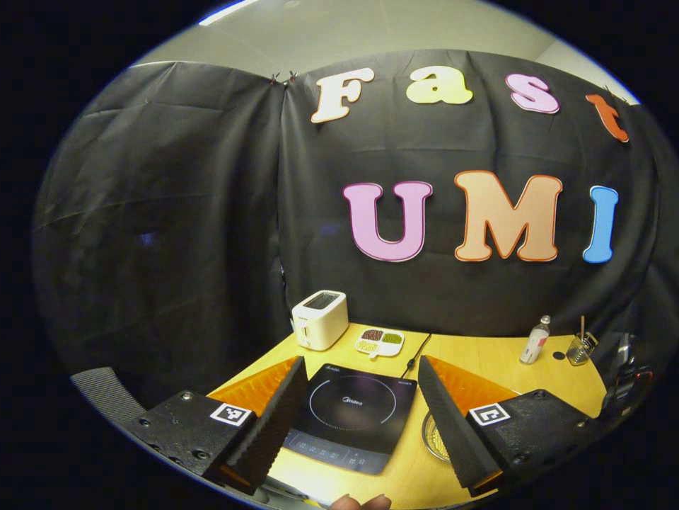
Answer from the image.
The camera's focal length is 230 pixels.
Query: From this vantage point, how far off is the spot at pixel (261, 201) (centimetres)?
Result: 82.4 centimetres
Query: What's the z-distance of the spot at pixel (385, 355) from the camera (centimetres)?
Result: 61.4 centimetres
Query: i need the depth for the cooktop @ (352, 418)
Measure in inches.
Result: 13.9 inches
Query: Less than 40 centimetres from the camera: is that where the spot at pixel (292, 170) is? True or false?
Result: false
